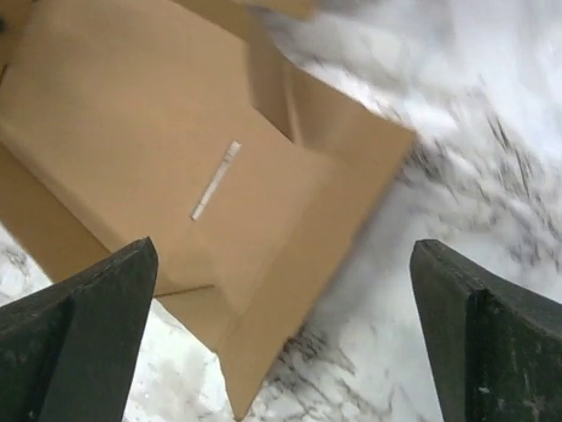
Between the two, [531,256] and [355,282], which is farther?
[355,282]

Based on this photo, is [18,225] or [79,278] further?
[18,225]

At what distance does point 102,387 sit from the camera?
11.2 centimetres

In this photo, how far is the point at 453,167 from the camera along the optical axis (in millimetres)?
246

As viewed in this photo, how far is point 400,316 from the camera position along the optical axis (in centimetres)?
25.4

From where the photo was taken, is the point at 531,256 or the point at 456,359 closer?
the point at 456,359

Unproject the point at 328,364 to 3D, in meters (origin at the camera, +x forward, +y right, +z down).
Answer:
(0.272, 0.027, 0.087)

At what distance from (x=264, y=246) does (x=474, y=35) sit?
16.9cm

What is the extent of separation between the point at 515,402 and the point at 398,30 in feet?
0.757

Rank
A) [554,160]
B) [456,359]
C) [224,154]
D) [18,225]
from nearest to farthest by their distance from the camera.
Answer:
[456,359], [554,160], [224,154], [18,225]

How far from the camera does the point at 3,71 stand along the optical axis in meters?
0.426

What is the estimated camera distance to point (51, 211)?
1.203 ft

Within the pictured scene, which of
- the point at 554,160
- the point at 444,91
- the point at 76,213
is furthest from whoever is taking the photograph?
the point at 76,213

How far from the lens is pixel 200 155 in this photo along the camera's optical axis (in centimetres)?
32.3

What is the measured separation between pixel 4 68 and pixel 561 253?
45.3 centimetres

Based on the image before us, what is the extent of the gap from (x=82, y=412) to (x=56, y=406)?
0.040 feet

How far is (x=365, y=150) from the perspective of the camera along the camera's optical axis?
0.879ft

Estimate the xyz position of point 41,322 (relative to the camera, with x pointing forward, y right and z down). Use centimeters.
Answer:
(8.7, -4.3, 2.0)

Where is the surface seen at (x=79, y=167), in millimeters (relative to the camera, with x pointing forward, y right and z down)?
(376, -157, -34)

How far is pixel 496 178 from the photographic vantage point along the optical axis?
23.6 cm

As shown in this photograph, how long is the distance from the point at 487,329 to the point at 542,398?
0.068 ft

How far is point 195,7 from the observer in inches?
12.55

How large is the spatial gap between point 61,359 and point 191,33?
28.5 centimetres
